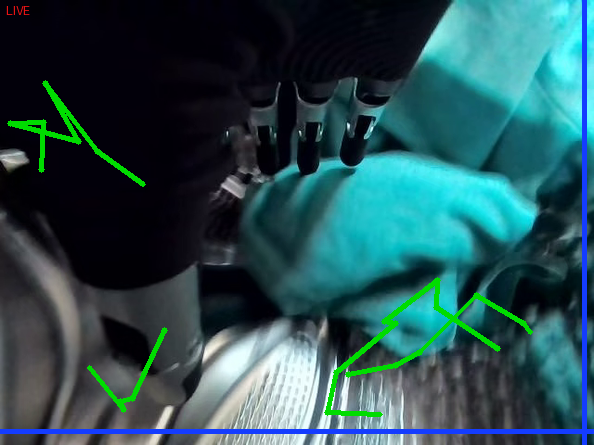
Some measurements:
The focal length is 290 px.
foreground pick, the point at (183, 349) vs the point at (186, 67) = The point at (186, 67).
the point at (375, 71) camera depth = 8 centimeters.
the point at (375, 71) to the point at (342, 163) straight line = 10 centimeters.
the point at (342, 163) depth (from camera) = 17 centimeters.
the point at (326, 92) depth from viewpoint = 14 centimeters.
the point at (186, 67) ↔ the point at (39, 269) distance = 11 centimeters.
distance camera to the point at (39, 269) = 12 centimeters.
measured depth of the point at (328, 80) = 8 centimeters.
